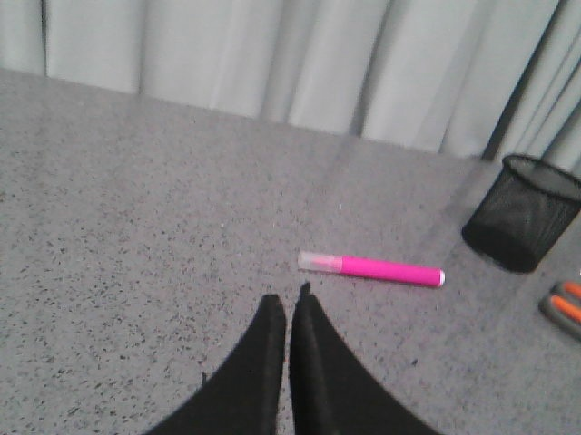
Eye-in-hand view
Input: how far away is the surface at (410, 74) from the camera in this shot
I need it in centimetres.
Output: It's roughly 60.6cm from the lens.
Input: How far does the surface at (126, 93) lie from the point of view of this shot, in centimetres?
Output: Around 55.7cm.
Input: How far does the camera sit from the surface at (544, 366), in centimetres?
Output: Roughly 35.0cm.
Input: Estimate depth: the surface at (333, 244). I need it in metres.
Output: The depth is 0.414m.
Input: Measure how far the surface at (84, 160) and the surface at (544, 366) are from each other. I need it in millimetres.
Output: approx 424mm
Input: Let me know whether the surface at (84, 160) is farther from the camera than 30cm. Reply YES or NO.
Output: YES
